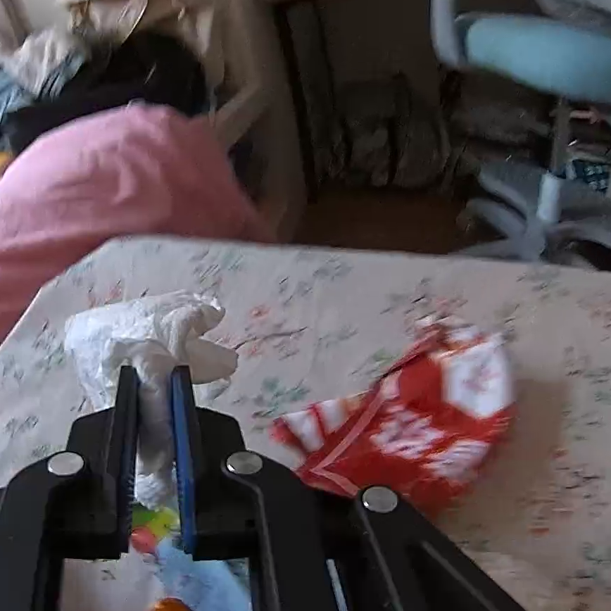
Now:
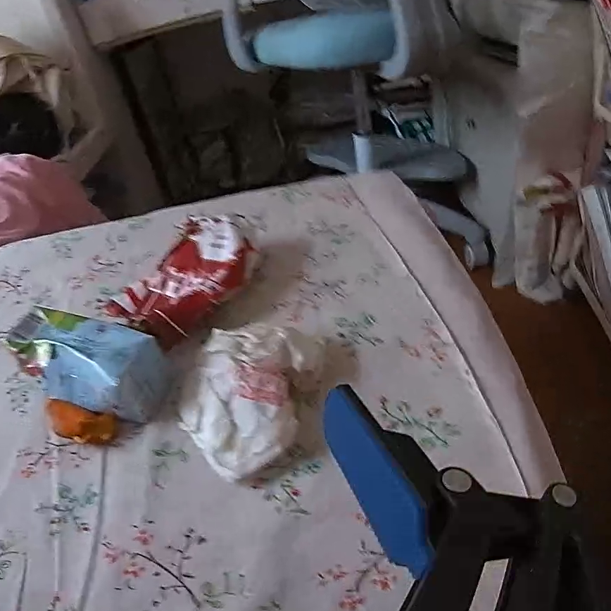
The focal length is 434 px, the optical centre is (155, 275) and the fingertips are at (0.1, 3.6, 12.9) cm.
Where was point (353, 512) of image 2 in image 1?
out of view
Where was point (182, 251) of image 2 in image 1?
[417, 373]
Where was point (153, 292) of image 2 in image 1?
[355, 428]
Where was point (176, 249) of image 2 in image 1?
[407, 364]
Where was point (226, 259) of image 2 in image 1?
[486, 415]
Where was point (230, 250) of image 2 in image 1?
[495, 400]
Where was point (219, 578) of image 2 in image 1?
out of view
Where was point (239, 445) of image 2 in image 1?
out of view
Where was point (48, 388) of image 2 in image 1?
[161, 577]
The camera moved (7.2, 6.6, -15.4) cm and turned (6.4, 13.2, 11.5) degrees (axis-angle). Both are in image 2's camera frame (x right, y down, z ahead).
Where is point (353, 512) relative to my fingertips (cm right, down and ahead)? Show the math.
Match in image 1: out of view, so can't triangulate
Depth by eye ≈ 17.2 cm
Right of the camera ≈ 9.6 cm
Down from the camera ≈ 11.5 cm
Offset = (right, down, depth) - fingertips = (9.6, 11.5, 17.2) - (0.1, 3.6, 12.9) = (9.5, 7.9, 4.3) cm
Between the fingers? no
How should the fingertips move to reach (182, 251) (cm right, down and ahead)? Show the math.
Match in image 1: (417, 373)
Lens distortion: too large to triangulate
Depth by eye ≈ 35.3 cm
Right of the camera = (x - centre x) * depth / focal length = (182 - 155) * 35.3 / 434 = 2.2 cm
Down from the camera = (y - centre y) * depth / focal length = (251 - 275) * 35.3 / 434 = -2.0 cm
Offset = (right, down, depth) - fingertips = (2.2, -2.0, 35.3) - (0.1, 3.6, 12.9) = (2.1, -5.6, 22.4) cm
Between the fingers? no
